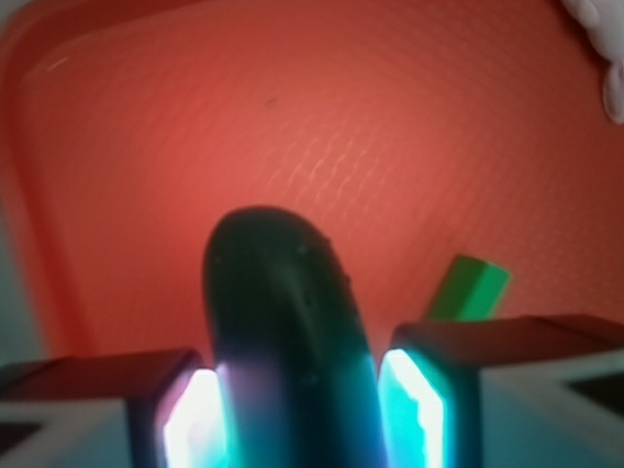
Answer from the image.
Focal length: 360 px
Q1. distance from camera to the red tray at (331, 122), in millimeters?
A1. 174 mm

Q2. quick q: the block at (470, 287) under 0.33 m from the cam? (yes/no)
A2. yes

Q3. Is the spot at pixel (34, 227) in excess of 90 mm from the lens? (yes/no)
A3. yes

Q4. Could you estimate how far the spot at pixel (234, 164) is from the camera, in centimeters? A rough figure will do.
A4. 17 cm

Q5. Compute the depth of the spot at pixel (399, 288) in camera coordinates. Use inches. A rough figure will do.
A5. 7 in

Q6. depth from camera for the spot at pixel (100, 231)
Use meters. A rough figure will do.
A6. 0.17 m

